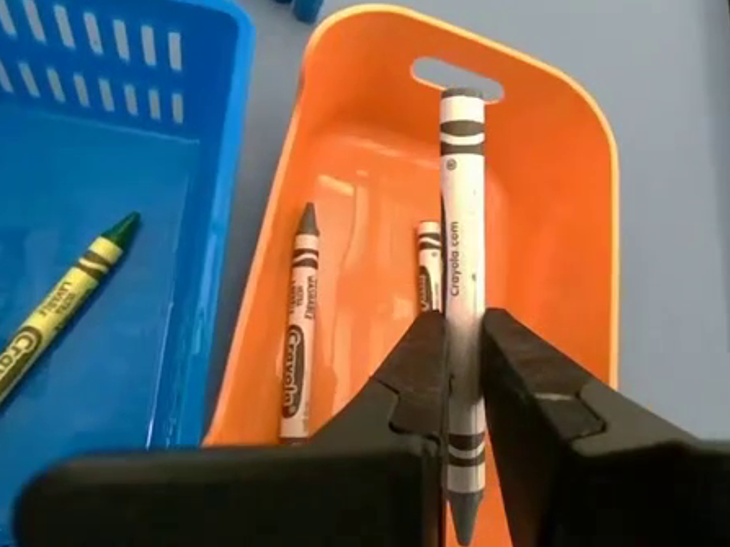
Q: What is the fingertip distance to the white-grey crayon at 459,206?
A: 3.0cm
Q: fingertips—the orange tray at 546,173 distance?
A. 16.9cm B. 10.5cm C. 27.2cm D. 43.9cm
A: B
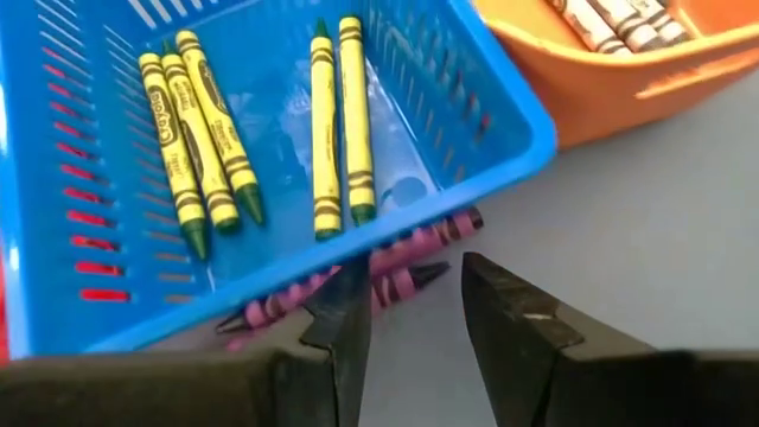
Q: What is the fingertip distance to the blue tray at 280,154?
A. 3.3cm B. 7.0cm
A: B
